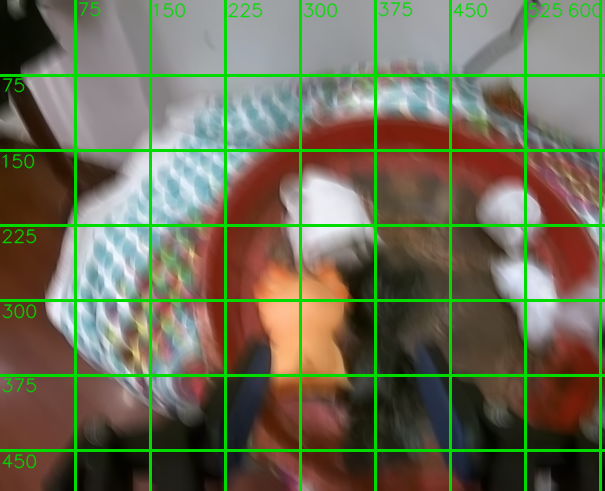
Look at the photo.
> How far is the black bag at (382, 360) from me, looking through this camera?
I'd say 7.0 inches.
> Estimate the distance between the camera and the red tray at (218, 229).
About 8.9 inches.
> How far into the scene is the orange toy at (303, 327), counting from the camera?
Close to 7.2 inches.
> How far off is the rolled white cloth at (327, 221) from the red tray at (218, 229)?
About 3.0 inches.
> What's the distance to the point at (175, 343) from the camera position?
Approximately 12.8 inches.
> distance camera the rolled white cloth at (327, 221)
The depth is 8.4 inches.
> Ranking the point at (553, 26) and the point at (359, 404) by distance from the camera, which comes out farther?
The point at (553, 26), by depth.
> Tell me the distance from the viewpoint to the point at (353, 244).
8.8 inches.
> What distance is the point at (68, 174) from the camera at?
I'd estimate 30.0 inches.
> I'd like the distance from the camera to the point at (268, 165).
It's 10.5 inches away.
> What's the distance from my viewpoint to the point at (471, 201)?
Around 11.2 inches.
